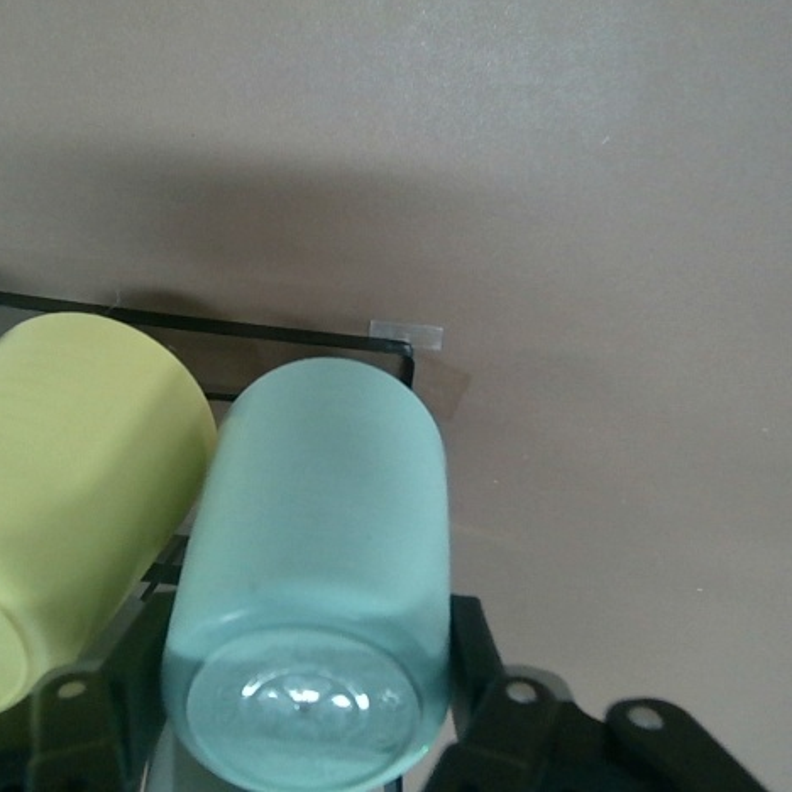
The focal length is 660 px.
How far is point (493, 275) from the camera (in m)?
0.26
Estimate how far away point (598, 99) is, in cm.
23.8
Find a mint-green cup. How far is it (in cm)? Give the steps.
Pixel: (317, 555)
Edges: (181, 574), (449, 574)
Apparent size = 449 − 181 = 268 px
True size ≈ 5.8 cm
Depth = focal length × true size / apparent size = 660 × 5.8 / 268 = 14.3 cm
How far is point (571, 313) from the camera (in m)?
0.27
